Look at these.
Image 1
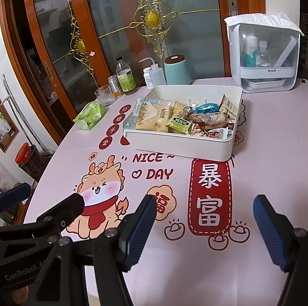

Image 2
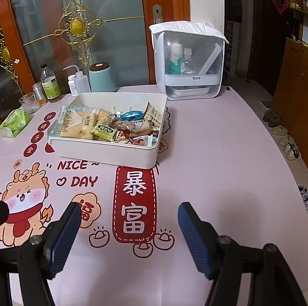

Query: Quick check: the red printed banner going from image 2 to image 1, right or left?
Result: right
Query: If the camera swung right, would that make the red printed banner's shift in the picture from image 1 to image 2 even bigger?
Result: yes
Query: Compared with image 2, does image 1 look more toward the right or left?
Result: left
